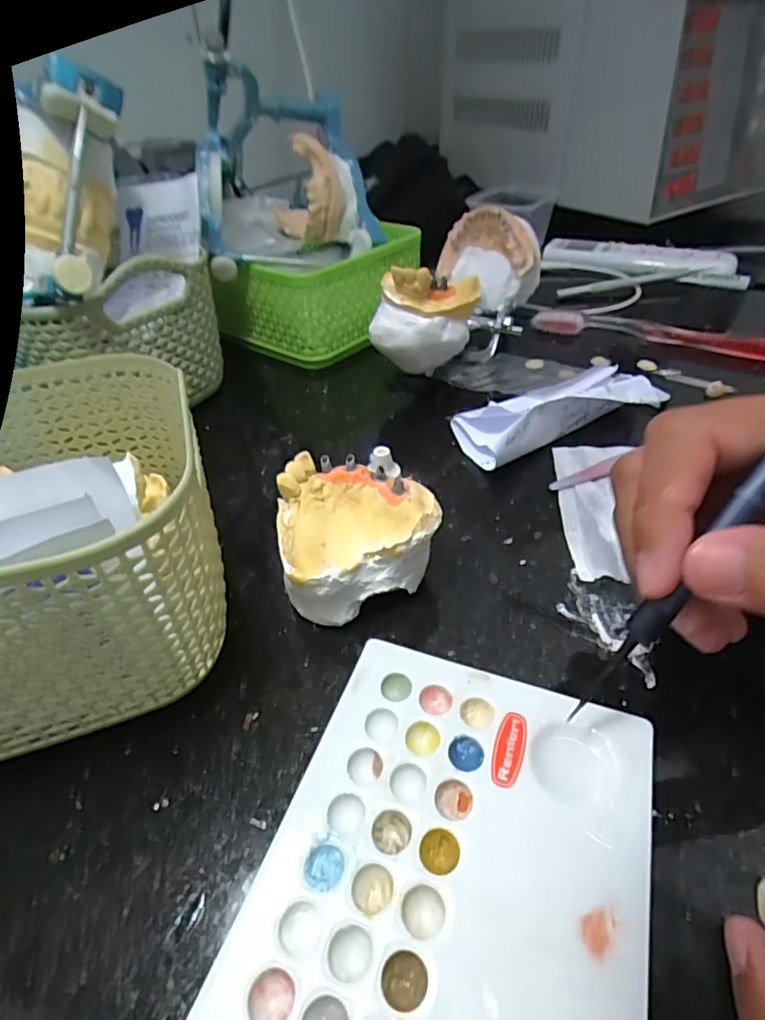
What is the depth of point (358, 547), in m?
0.198
